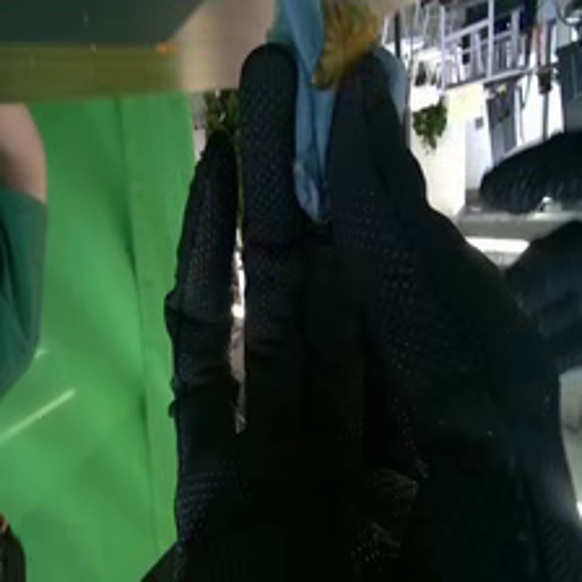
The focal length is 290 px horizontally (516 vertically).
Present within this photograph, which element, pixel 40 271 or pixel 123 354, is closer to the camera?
pixel 40 271

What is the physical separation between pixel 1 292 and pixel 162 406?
779 mm

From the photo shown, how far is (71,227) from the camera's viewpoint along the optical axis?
3.303 ft

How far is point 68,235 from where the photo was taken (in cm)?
100.4

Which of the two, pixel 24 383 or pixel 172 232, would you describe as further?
pixel 172 232

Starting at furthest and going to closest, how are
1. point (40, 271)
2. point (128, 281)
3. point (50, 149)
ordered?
point (128, 281) > point (50, 149) > point (40, 271)

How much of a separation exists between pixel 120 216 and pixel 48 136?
25.1cm

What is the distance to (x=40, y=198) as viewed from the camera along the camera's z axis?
63.4 centimetres

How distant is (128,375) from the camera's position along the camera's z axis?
118.3 cm

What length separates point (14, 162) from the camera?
590 millimetres

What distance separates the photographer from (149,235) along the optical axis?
47.11 inches

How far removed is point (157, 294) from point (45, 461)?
49.0 cm

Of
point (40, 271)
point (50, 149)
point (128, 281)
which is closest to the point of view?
point (40, 271)

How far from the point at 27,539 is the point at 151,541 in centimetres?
45.0

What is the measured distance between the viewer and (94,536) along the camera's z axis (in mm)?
1157

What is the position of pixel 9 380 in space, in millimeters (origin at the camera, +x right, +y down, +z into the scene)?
(-601, 109, 615)

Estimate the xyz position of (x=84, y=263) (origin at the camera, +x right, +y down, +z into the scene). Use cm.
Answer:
(-75.1, -5.1, 104.3)

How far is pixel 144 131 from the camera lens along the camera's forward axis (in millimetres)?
1160

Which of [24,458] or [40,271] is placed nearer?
[40,271]

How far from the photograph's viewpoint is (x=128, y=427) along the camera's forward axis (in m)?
1.204

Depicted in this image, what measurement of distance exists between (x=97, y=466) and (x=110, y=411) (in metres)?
0.126

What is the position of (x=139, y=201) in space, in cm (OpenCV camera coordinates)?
(-61.4, -19.6, 115.7)

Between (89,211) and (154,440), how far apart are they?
59.9 cm
